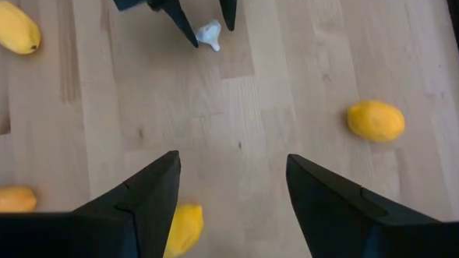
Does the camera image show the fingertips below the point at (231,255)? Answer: No.
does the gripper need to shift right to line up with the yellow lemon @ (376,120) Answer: yes
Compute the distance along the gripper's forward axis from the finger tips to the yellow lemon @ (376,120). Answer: Still 18.5 cm.
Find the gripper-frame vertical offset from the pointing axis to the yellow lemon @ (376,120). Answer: Move 5.1 cm down.
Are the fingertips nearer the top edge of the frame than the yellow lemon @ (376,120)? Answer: No.
